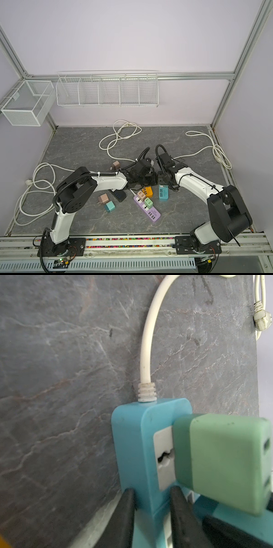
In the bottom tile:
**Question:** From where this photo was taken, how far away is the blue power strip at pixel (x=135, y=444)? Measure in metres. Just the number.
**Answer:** 0.085

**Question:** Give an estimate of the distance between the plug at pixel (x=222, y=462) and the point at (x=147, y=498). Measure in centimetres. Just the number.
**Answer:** 4.4

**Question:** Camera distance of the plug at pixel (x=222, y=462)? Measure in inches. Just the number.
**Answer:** 2.7

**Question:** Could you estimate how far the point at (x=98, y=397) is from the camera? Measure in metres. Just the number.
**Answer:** 0.097

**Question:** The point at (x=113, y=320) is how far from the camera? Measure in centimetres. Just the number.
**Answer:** 10.2

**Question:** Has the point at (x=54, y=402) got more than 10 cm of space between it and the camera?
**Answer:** Nope

